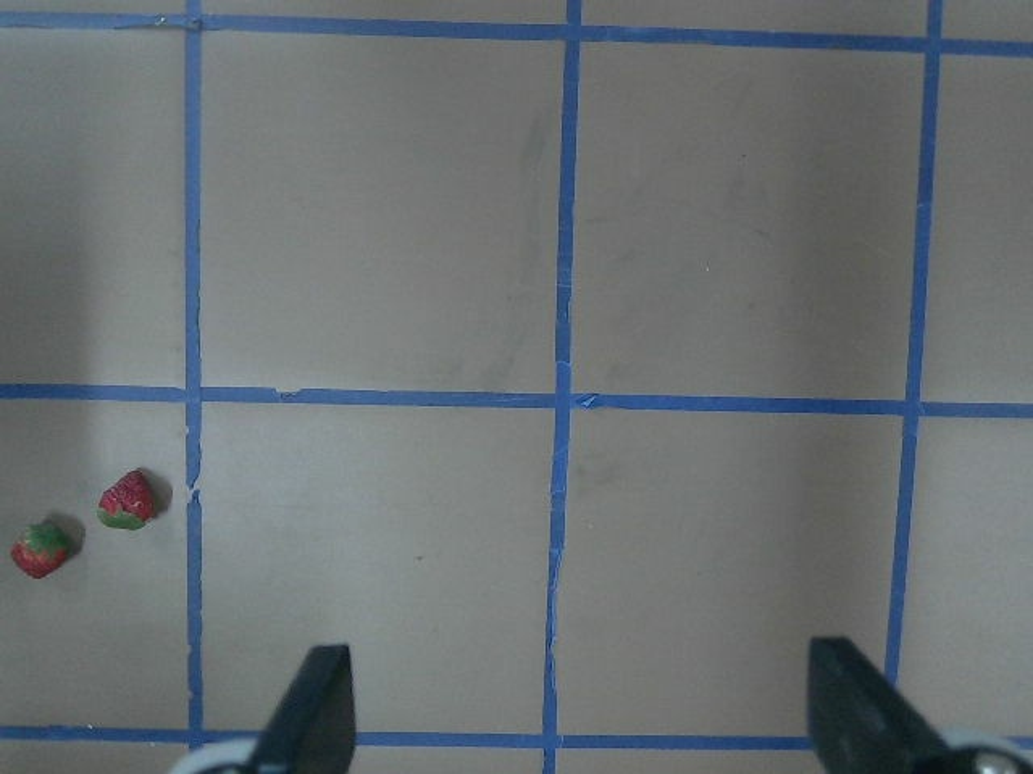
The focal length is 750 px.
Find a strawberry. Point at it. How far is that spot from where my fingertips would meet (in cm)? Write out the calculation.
Where the fingertips would meet: at (575, 659), depth ≈ 16.0 cm
Strawberry: at (126, 503), depth ≈ 47.2 cm
Forward = object depth − fingertip depth = 47.2 − 16.0 = 31.2 cm
Right of the fingertips ≈ -25.9 cm
Down from the fingertips ≈ 1.4 cm
Total distance = √(forward² + right² + down²) = √(31.2² + (-25.9)² + 1.4²) = 40.6 cm
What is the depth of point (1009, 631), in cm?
52.1
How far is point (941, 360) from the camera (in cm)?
50.5
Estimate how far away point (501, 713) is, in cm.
51.6
